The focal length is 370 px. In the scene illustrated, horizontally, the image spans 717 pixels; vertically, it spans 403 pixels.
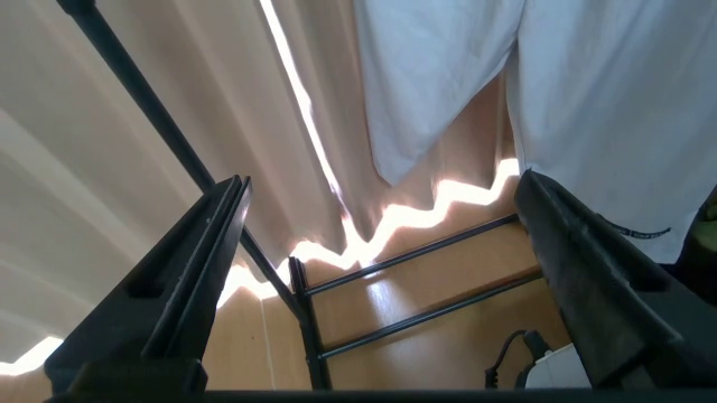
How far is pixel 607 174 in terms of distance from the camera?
464 mm

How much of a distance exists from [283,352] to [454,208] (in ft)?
1.777

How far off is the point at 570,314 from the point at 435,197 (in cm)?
73.9

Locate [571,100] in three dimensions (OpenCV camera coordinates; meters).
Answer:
(0.245, -0.114, 0.411)

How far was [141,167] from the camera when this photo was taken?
1.929 feet

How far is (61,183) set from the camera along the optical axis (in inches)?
22.43

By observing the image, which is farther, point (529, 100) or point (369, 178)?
point (369, 178)

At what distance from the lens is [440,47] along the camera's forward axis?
43.6 centimetres

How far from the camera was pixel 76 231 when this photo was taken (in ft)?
2.100

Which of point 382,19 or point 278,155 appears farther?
point 278,155

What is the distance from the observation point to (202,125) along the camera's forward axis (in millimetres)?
586

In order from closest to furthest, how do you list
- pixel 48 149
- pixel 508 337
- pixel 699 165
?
pixel 699 165 → pixel 48 149 → pixel 508 337

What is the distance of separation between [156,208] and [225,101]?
0.257 m

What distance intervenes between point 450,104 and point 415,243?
504 mm

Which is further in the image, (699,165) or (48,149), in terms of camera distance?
(48,149)

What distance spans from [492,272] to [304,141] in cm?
52.9

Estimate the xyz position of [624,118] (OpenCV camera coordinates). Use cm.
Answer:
(30.0, -9.2, 40.4)

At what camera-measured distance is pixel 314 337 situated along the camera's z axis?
0.824 m

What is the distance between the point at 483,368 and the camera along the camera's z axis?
74.3 cm

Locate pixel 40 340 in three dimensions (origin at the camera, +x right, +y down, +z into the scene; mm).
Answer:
(-731, 327, 844)

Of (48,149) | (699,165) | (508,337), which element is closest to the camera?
(699,165)

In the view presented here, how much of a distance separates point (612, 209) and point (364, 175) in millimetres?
431

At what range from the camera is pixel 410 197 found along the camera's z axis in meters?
0.839
